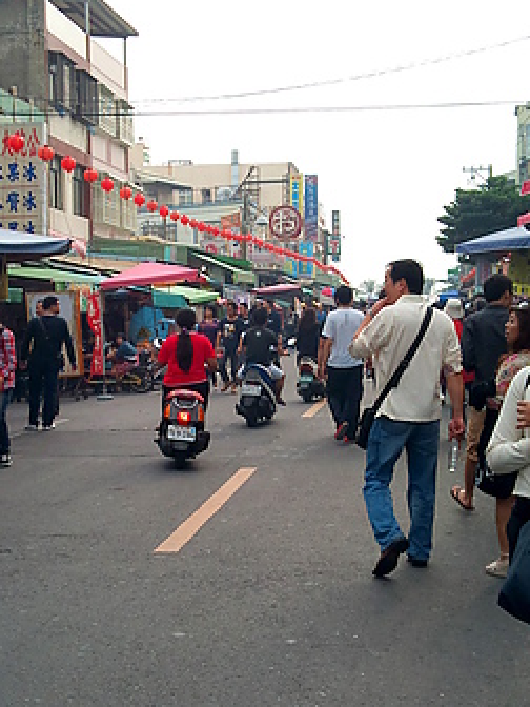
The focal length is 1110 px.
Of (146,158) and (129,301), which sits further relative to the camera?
(146,158)

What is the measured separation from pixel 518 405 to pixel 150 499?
631 cm

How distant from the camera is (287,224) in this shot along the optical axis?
1862 inches

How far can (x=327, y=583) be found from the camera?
667 centimetres

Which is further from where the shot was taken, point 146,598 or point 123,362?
point 123,362

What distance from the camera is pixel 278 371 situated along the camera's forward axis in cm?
1685

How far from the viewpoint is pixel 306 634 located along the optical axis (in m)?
5.61

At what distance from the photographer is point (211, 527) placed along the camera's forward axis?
8.42m

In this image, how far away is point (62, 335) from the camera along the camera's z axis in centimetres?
1474

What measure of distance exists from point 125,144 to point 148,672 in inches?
1628

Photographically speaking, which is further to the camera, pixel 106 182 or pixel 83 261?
pixel 83 261

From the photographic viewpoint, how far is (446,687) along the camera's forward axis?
482cm

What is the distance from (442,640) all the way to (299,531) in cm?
285

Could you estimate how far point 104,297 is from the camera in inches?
1084

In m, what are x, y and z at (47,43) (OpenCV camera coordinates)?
(-6.92, -9.82, 35.77)

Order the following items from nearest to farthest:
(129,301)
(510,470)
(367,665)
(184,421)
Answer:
(510,470) → (367,665) → (184,421) → (129,301)

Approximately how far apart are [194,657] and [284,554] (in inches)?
90.5

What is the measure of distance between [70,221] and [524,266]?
24.3 meters

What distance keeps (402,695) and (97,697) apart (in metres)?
1.31

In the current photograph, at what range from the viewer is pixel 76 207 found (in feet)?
127

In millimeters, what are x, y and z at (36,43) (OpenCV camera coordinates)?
(-7206, -9764, 35540)

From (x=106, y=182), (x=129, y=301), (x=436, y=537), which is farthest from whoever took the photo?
(x=129, y=301)

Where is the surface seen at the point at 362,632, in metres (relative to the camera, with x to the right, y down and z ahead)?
(0.50, 1.43, 5.65)
